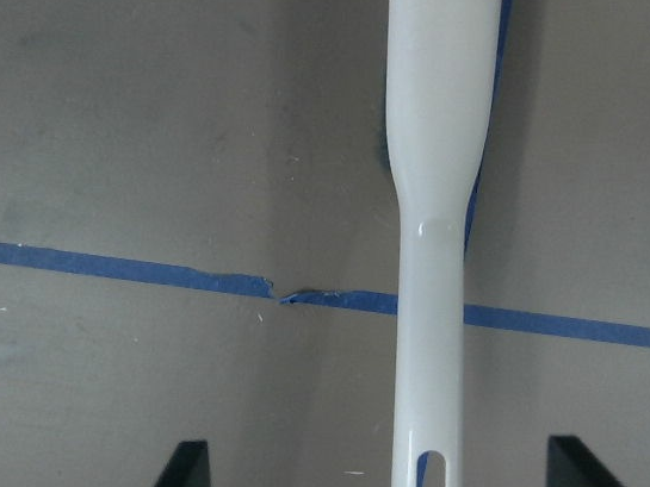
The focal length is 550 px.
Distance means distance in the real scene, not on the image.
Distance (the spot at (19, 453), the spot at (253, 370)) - 0.126 m
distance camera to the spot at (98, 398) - 0.274 m
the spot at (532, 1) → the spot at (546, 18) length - 0.010 m
